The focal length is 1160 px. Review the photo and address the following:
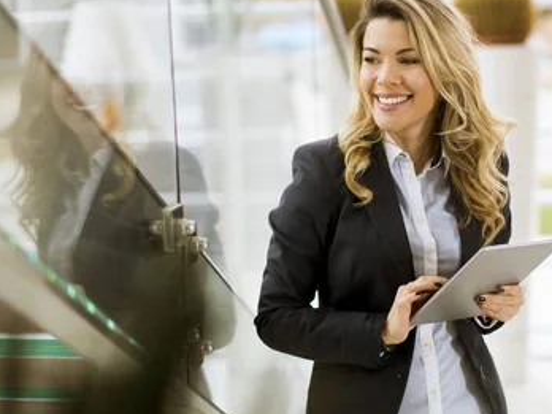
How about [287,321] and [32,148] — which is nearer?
[32,148]

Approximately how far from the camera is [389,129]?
212cm

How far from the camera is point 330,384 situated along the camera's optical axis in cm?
211

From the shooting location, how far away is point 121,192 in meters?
1.92

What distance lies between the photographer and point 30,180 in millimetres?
1615

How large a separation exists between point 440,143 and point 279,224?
1.20ft

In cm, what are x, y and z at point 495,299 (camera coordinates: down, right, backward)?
(16, 38, -203)

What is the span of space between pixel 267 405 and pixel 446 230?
1.50 metres

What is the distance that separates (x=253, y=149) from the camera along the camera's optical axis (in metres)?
3.24

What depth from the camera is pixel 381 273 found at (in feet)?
6.78

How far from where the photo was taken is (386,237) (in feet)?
6.76

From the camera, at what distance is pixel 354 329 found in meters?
2.00

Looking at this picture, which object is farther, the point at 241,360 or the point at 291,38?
the point at 291,38

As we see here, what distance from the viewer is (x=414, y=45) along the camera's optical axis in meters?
2.10

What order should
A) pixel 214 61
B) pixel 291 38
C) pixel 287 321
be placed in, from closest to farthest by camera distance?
pixel 287 321, pixel 214 61, pixel 291 38

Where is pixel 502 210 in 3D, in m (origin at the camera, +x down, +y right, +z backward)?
(0.01, 0.43, -2.23)

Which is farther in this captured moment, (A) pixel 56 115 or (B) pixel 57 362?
(A) pixel 56 115

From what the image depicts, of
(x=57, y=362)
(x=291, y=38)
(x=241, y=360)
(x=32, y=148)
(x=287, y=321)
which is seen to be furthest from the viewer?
(x=291, y=38)

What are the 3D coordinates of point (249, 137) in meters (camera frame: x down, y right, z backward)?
(-0.20, -0.07, -3.32)

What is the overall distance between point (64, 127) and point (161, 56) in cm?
57

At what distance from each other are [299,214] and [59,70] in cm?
54

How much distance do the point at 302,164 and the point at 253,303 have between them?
806mm

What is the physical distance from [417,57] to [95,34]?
580mm
